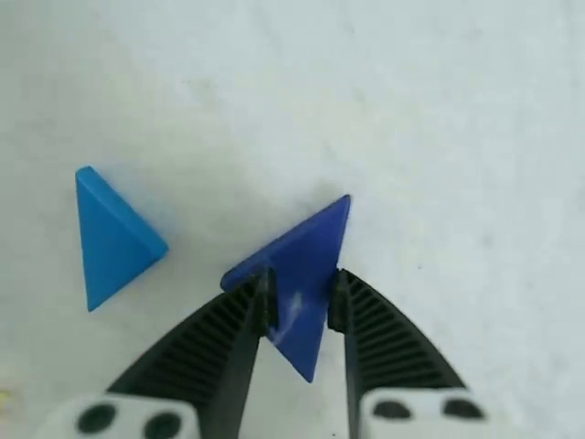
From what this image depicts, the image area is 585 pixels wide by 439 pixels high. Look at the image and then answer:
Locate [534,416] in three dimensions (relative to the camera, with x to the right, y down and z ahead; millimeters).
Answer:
(96, 79, 162)

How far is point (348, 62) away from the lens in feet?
0.377

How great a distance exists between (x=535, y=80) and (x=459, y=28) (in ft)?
0.084

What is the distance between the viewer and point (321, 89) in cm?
11.9

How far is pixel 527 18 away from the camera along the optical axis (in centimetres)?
10.7

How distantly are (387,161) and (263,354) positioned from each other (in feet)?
0.290

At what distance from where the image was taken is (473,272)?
0.137 metres

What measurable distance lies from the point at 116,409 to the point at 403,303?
9.9cm

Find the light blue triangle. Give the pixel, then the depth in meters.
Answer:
(110, 238), 0.126 meters

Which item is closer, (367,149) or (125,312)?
(367,149)

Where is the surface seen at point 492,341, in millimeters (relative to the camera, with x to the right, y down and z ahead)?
(73, 45, 148)

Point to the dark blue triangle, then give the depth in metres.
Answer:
[315,242], 0.122 metres

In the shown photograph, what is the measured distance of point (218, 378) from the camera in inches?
3.44

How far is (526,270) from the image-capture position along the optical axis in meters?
0.135

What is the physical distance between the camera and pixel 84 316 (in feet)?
0.530

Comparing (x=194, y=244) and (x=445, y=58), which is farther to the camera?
(x=194, y=244)

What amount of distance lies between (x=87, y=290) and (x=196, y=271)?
1.37 inches

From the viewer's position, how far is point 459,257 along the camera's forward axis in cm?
13.6
